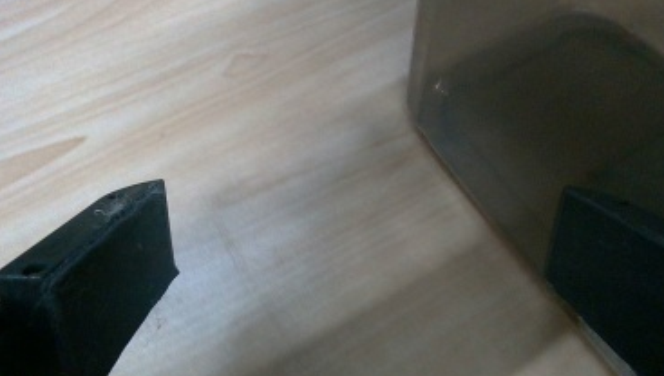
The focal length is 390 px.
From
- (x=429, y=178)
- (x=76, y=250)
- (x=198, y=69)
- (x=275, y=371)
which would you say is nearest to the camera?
(x=76, y=250)

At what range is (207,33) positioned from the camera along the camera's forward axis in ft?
0.612

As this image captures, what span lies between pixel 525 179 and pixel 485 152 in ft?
0.060

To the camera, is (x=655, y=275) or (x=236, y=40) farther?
(x=236, y=40)

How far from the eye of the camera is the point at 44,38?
0.183m

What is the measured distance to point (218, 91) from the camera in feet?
0.560

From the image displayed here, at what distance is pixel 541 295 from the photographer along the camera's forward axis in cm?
13.4

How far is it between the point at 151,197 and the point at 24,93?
0.455ft

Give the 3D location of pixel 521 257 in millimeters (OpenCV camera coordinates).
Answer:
(67, 24, 139)

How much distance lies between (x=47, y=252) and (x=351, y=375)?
93 mm

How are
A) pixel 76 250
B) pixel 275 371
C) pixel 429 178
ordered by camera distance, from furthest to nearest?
1. pixel 429 178
2. pixel 275 371
3. pixel 76 250

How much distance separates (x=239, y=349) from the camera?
0.124 metres

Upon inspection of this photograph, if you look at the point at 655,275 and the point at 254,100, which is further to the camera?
the point at 254,100

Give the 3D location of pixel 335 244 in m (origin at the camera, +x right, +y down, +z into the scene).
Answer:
(0.001, 0.020, 0.140)

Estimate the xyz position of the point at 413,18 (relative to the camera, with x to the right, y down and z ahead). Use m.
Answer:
(0.040, -0.084, 0.194)

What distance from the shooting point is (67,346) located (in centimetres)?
5.9

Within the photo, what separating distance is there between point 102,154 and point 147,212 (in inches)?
3.75

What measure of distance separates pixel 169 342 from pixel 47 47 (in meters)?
0.153

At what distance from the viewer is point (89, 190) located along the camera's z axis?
0.484 ft

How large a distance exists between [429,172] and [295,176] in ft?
0.171

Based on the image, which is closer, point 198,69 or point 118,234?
point 118,234

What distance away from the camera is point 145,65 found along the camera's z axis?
6.94 inches

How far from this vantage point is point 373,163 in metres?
0.156
